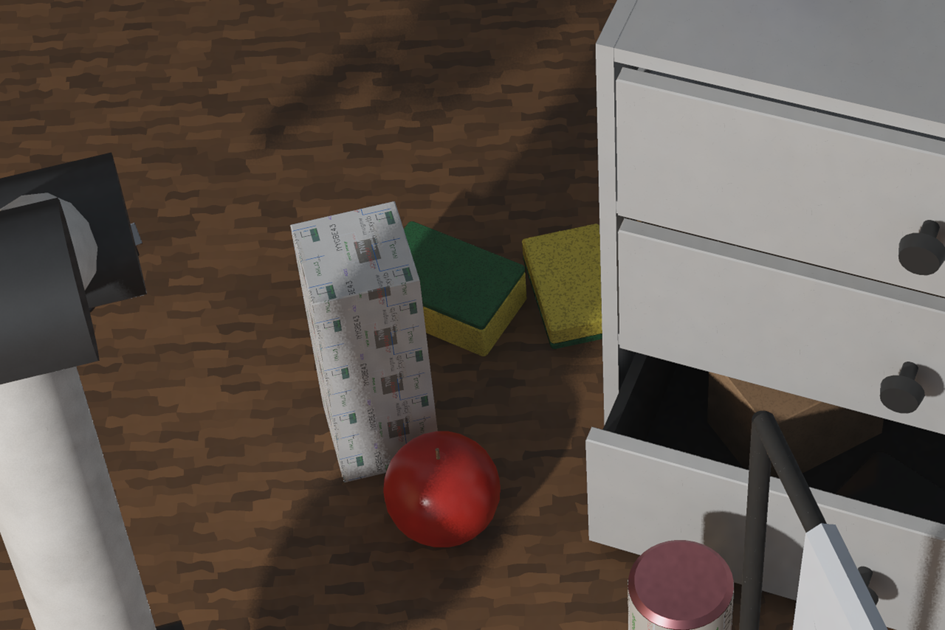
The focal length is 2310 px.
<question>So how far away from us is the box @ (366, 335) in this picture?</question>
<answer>5.0 ft</answer>
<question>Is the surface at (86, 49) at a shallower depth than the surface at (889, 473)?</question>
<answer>no</answer>
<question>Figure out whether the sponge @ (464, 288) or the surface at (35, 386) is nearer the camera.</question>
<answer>the surface at (35, 386)</answer>
